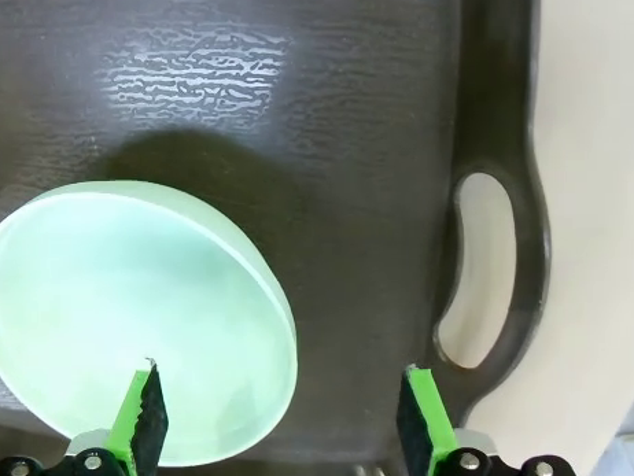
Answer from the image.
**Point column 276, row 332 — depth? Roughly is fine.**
15 centimetres

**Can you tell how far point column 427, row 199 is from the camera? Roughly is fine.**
18 centimetres

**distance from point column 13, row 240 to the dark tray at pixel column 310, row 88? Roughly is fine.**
11 centimetres

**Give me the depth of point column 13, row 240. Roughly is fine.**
14 centimetres

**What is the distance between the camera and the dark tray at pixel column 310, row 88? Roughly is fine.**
17 centimetres

